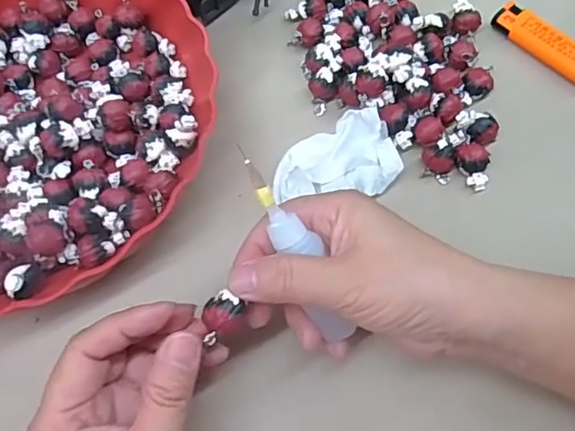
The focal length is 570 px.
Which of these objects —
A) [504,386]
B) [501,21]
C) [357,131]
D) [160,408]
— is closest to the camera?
[160,408]

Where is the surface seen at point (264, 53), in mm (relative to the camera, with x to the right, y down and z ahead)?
(-15, -115, 399)

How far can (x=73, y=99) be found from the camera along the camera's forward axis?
0.362m

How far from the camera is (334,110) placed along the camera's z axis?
0.377 metres

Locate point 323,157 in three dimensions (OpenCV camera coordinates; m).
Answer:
(0.022, -0.035, 0.336)

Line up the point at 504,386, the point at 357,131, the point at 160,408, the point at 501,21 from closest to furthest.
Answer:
the point at 160,408 < the point at 504,386 < the point at 357,131 < the point at 501,21

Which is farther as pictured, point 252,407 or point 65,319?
point 65,319

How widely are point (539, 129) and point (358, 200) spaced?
0.166 meters

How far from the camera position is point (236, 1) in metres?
0.420

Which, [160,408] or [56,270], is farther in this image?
[56,270]

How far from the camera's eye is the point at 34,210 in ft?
1.123

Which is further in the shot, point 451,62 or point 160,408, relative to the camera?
point 451,62

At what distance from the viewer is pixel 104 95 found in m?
0.380

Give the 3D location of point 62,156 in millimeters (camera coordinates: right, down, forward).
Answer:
(-135, -37, 360)

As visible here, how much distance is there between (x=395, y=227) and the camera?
26.9cm

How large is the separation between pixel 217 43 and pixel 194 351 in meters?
0.234

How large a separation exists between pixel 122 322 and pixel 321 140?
6.28 inches

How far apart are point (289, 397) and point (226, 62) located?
0.732 ft

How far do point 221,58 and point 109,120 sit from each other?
0.294 ft

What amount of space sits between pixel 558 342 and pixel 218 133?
0.232 m

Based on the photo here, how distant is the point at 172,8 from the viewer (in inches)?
14.89

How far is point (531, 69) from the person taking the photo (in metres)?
0.372

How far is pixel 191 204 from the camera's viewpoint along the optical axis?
0.365 m
